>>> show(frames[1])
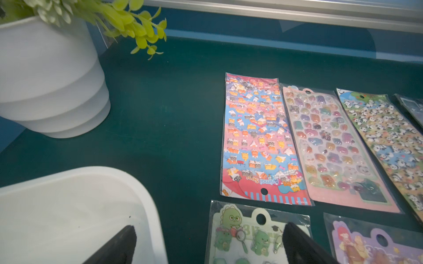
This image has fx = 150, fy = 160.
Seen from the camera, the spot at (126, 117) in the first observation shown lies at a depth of 20.7 cm.
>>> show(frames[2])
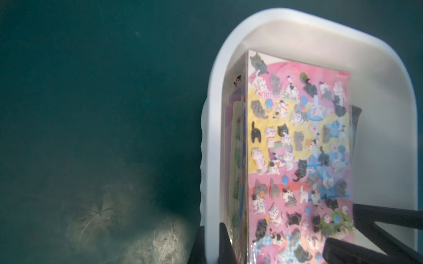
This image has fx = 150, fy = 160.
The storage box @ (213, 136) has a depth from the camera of 7.0 cm.
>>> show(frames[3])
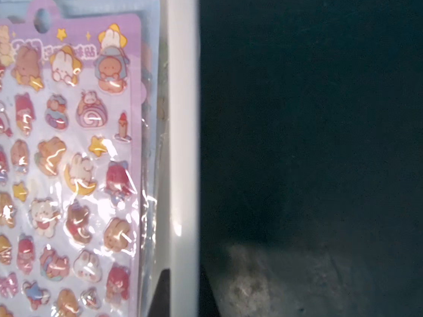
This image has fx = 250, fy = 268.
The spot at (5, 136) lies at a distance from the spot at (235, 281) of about 14.3 cm.
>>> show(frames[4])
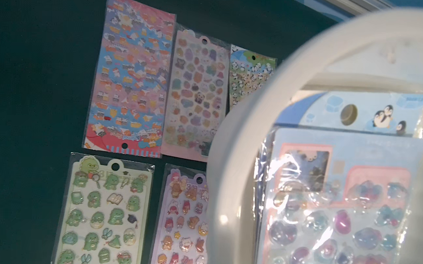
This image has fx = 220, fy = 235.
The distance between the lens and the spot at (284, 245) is 10.2 cm.
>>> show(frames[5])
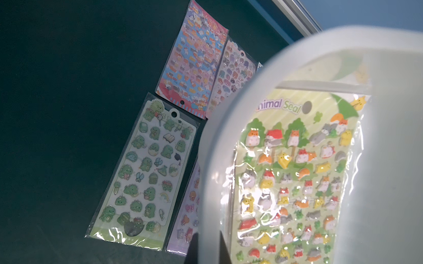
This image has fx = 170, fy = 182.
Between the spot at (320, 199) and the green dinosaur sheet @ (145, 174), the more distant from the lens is the green dinosaur sheet @ (145, 174).
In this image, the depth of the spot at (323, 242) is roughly 14.1 cm.
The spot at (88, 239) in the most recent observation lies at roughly 20.0 cm from the camera.
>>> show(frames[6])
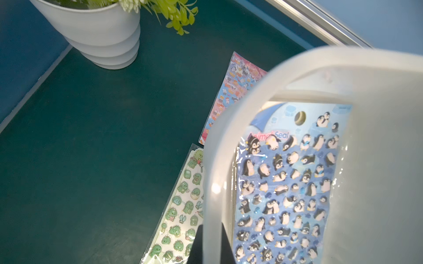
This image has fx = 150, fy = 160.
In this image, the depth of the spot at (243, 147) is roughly 10.0 cm.
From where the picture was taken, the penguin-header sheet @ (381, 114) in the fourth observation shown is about 9.8 cm away.
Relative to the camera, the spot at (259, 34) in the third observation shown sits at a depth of 14.6 cm.
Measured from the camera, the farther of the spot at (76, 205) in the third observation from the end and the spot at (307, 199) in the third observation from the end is the spot at (76, 205) in the third observation from the end.
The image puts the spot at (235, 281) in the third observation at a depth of 15.5 cm.
